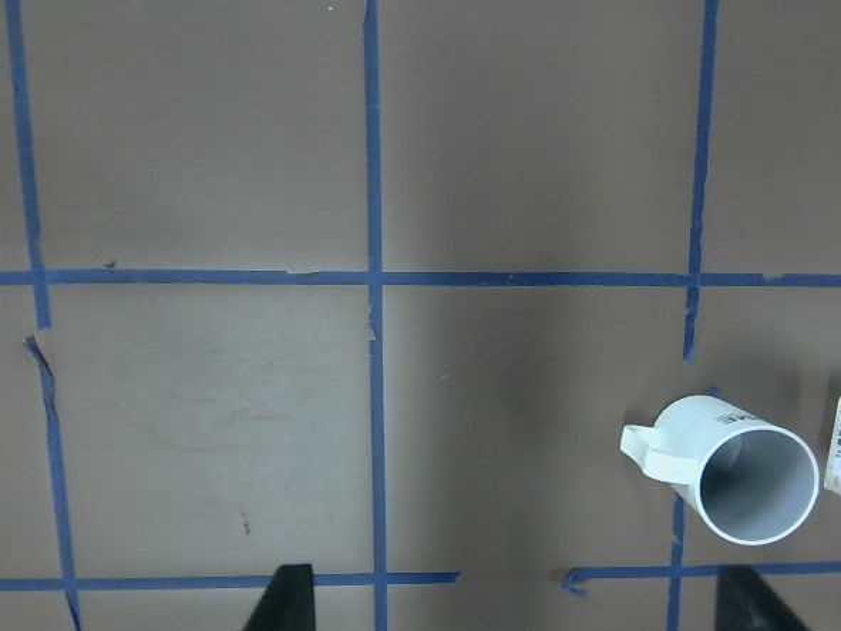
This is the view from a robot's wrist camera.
Horizontally, the cup at pixel (742, 469) is offset from the gripper to the right.
Depth-wise, along the approach, the cup at pixel (742, 469) lies in front of the fingers by 13.6 inches.
